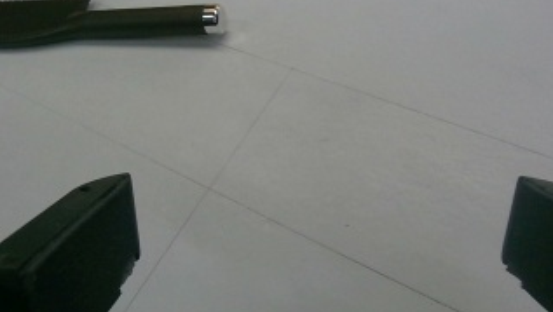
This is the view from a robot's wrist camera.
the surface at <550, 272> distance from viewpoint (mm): 80
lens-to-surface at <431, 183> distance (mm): 191
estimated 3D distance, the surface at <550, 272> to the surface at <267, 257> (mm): 123
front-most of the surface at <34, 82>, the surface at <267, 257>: surface at <267, 257>
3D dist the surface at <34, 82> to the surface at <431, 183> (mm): 262
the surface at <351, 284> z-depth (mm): 171
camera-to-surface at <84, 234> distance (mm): 71
